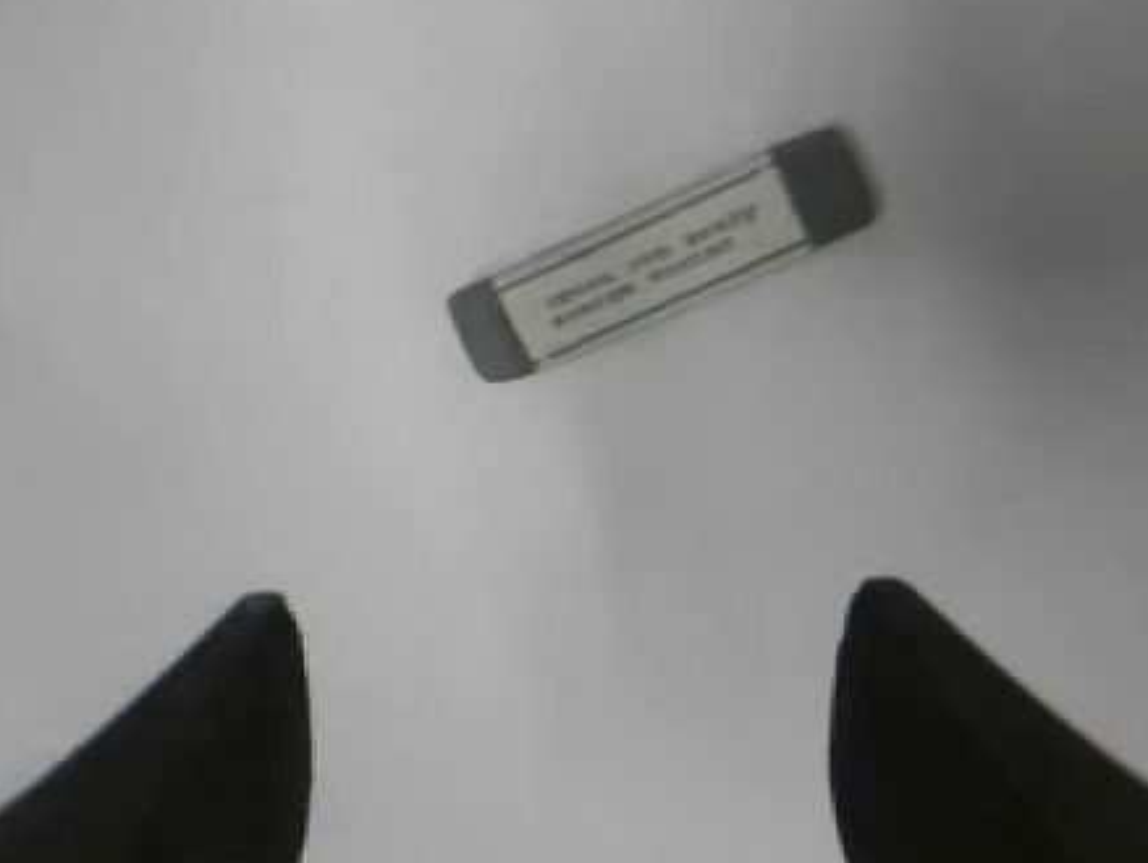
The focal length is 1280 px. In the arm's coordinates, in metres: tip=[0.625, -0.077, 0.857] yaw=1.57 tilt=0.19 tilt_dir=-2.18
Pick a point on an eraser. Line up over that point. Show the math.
Eraser: pixel (667, 255)
Going straight down, the gripper lands at: (647, 423)
Error right in the image ≈ 0.003 m
Error up in the image ≈ 0.028 m
Image right, in the arm's axes = (cos(yaw), sin(yaw)) = (cos(1.57), sin(1.57)) = (0.001, 1.000)
Image up, in the arm's axes = (-sin(yaw), cos(yaw)) = (-1.000, 0.001)
Move = error right · image right + error up · image up = 0.003 · (0.001, 1.000) + 0.028 · (-1.000, 0.001) = (-0.028, 0.003) m
Goal = tip + move = (0.625, -0.077) + (-0.028, 0.003) = (0.597, -0.074) m
Distance to move = √((-0.028)² + 0.003²) = 0.028 m
Lined up already (within 0.02 m)? 0.028 ≥ 0.02, so no
